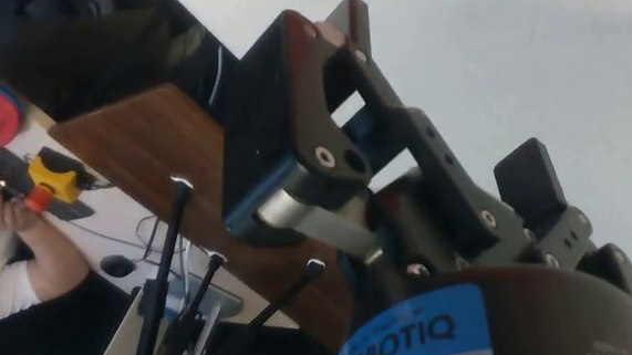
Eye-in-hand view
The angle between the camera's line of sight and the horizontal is 28 degrees.
